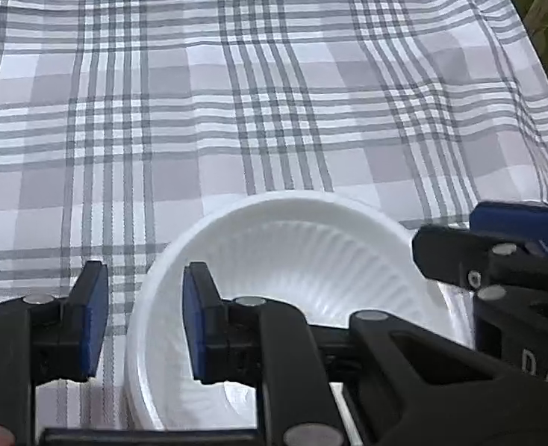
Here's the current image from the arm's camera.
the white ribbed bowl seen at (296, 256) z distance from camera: 22.6 cm
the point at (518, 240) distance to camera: 15.7 cm
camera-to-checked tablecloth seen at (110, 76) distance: 34.3 cm
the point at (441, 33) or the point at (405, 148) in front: the point at (405, 148)
